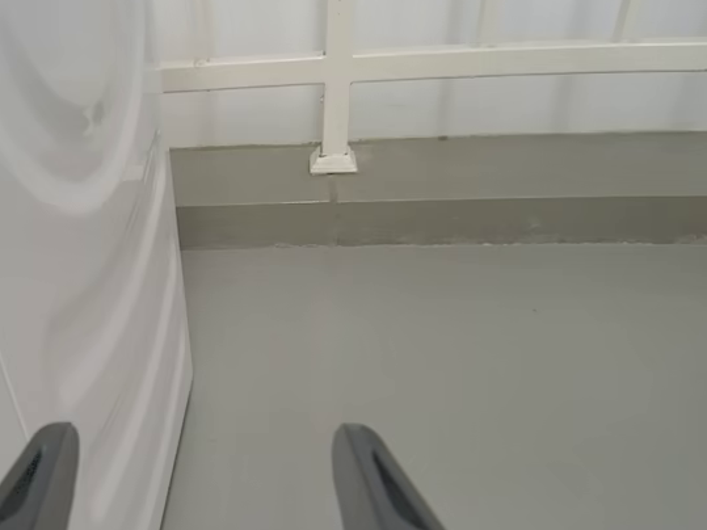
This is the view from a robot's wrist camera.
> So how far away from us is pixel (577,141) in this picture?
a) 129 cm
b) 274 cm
a) 129 cm
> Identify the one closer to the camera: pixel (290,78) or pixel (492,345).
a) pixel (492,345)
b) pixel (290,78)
a) pixel (492,345)
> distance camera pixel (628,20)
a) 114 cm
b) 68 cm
a) 114 cm
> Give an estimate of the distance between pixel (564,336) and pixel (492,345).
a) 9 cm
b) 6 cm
a) 9 cm
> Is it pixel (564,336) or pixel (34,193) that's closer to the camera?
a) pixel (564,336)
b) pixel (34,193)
b) pixel (34,193)
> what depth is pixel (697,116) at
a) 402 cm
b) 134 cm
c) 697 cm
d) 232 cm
b) 134 cm
